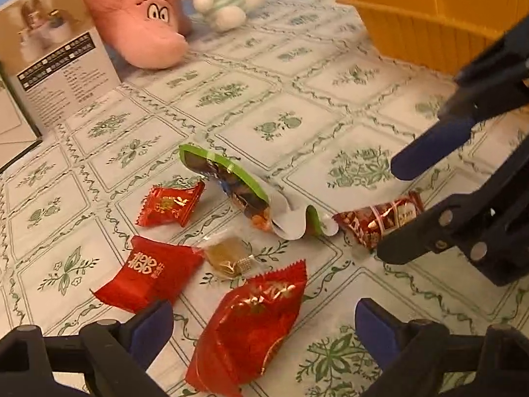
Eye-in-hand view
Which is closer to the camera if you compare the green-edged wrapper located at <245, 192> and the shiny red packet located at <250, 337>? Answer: The shiny red packet sits closer.
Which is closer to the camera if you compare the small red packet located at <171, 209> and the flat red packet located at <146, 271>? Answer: The flat red packet sits closer.
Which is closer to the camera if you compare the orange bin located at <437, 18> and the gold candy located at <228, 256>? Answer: The gold candy sits closer.
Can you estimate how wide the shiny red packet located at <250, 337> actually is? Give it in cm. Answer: Roughly 3.1 cm.
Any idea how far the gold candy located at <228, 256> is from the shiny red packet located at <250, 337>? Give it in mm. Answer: Roughly 61 mm.
